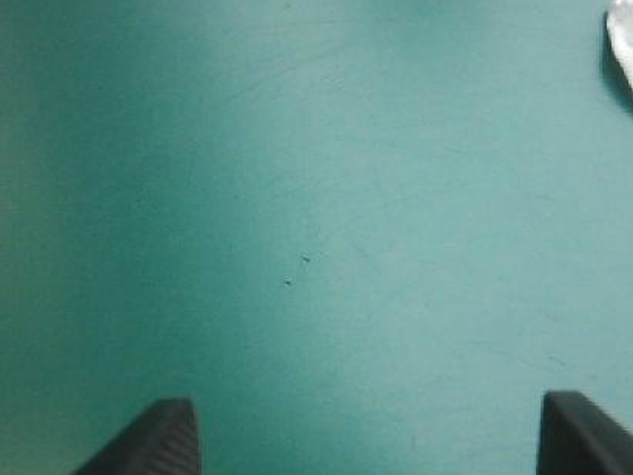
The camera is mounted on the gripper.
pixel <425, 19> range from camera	38.5 cm
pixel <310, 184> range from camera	35.9 cm
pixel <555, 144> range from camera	36.3 cm
